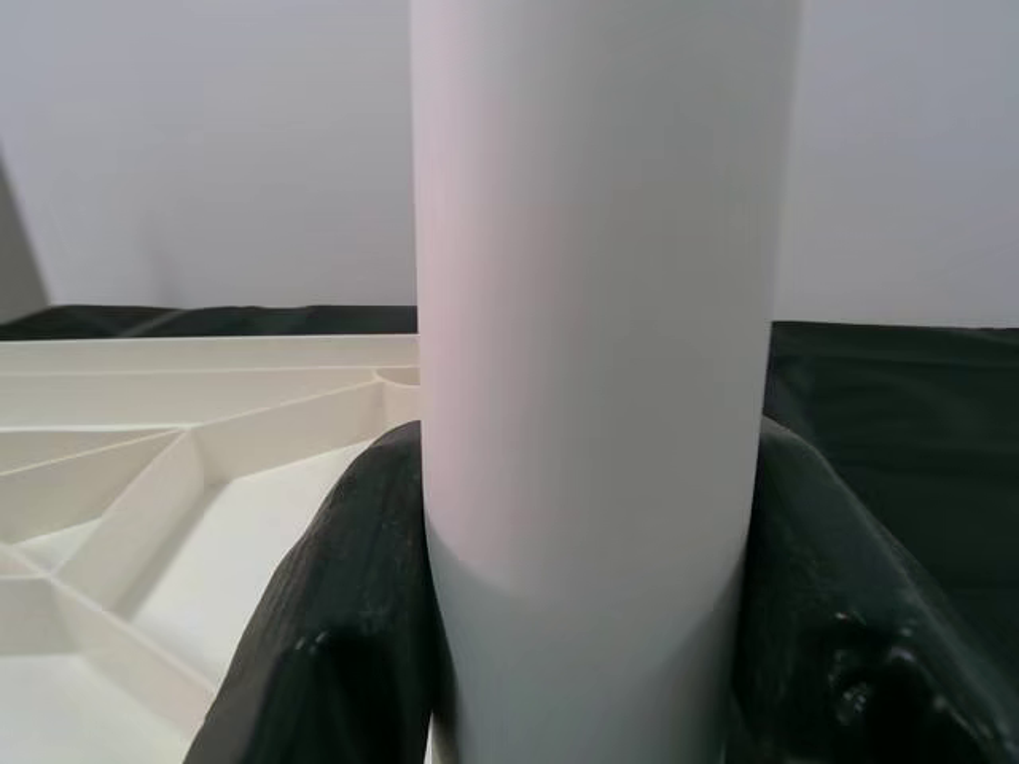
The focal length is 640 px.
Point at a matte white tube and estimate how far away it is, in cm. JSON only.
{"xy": [599, 139], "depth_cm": 5.3}
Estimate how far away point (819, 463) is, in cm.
6.8
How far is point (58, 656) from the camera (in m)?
0.21
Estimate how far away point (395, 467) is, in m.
0.07
